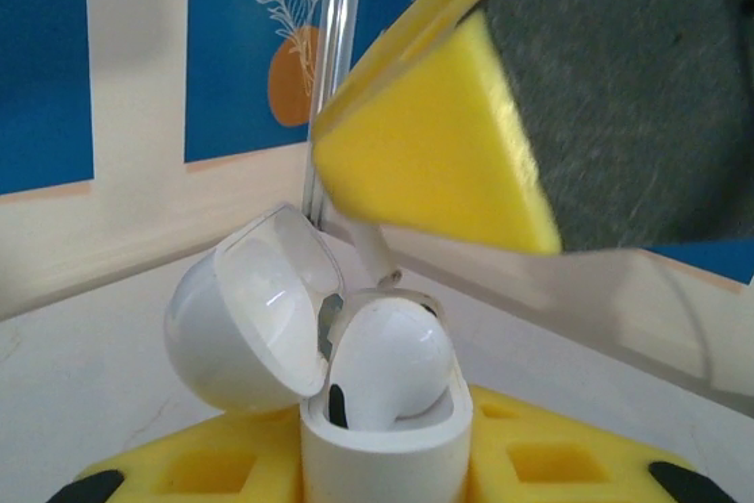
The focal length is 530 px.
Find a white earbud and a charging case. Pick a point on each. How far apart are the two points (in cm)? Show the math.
White earbud: pixel (392, 364), depth ≈ 6.4 cm
Charging case: pixel (257, 323), depth ≈ 5.9 cm
Offset in the image plane ≈ 1.6 cm
Depth offset = 6.4 − 5.9 = 0.5 cm
Distance = √(offset in the image plane² + depth offset²) = √(1.6² + 0.5²) = 1.7 cm
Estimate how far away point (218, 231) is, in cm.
81.9
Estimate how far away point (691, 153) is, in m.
0.07
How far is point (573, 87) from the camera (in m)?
0.07
